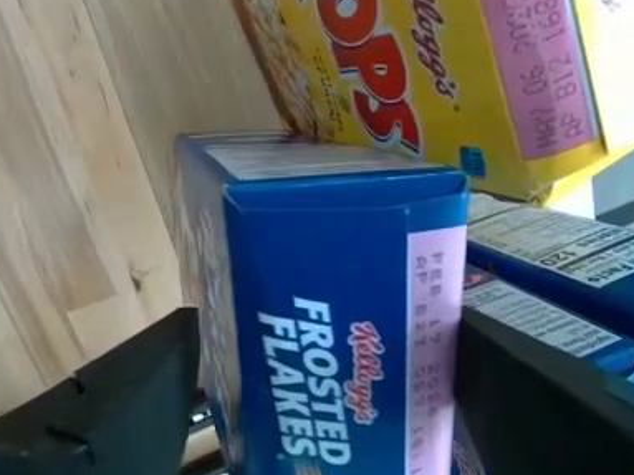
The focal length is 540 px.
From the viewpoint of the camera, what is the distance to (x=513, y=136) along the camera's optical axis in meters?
0.097

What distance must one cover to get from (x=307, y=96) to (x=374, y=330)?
98 millimetres

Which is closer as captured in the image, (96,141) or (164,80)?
(164,80)

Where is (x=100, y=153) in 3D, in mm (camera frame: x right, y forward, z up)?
(-132, 317, 51)

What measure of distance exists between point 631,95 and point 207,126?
136 millimetres

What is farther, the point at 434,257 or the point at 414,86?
the point at 414,86

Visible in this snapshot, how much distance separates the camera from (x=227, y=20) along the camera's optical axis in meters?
0.186

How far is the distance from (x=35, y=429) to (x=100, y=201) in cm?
28.8

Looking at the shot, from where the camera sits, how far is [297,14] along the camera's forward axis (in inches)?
5.71

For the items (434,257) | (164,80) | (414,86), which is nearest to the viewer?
(434,257)

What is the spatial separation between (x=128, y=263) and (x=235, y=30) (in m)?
0.199

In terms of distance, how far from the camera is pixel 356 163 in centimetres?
10.3

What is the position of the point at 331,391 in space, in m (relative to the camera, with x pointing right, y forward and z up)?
(0.002, 0.093, -0.027)

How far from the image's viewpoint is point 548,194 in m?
0.101

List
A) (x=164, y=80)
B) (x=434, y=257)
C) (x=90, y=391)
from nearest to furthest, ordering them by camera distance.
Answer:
(x=90, y=391), (x=434, y=257), (x=164, y=80)

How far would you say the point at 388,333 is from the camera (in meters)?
0.092

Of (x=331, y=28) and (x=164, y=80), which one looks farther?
(x=164, y=80)

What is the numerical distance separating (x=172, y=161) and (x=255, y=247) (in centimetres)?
11.9

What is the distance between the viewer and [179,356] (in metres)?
0.088

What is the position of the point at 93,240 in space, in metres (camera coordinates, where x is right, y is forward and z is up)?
(-0.141, 0.327, -0.002)

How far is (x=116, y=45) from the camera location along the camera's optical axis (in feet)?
0.575

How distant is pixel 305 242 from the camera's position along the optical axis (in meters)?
0.084

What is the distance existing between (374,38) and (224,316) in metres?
0.070
